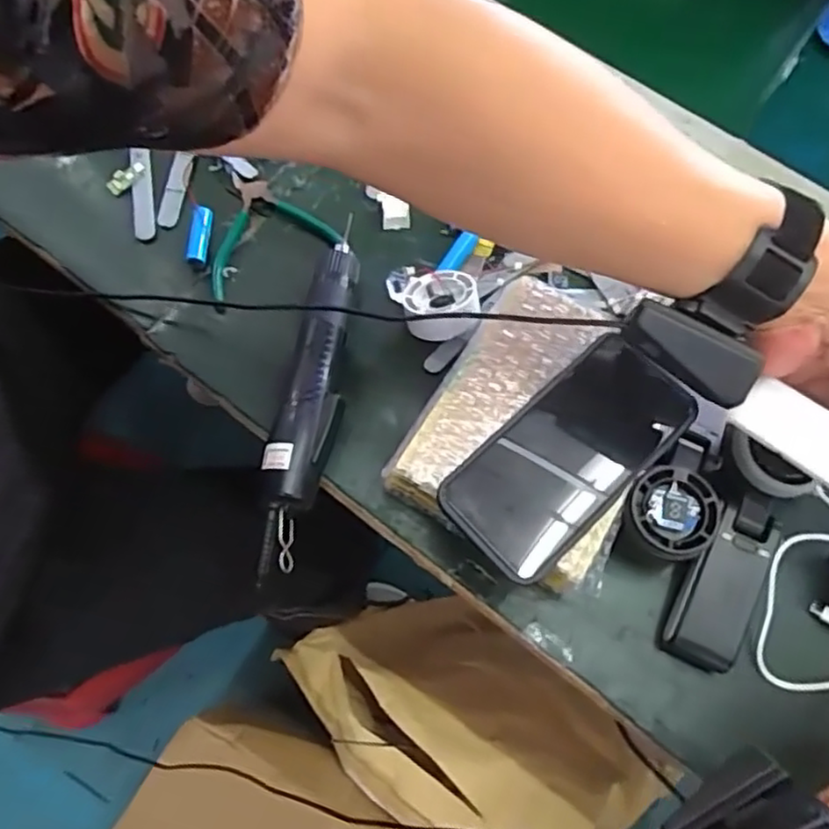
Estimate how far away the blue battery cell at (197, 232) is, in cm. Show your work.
Edge pixels: (203, 206), (194, 267)
Physical span parallel to the image plane ≈ 4.8 cm
Span in pixels = √((203 - 194)² + (267 - 206)²) = 62 px
Focal length ≈ 670 px
Distance from the camera = focal length × physical span / span in pixels = 670 × 4.8 / 62 = 51.9 cm
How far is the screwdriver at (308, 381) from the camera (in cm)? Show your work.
Edge pixels: (353, 253), (259, 583)
Physical span parallel to the image plane ≈ 23.9 cm
Span in pixels = √((353 - 259)² + (583 - 253)²) = 343 px
Distance from the camera = focal length × physical span / span in pixels = 670 × 23.9 / 343 = 46.7 cm
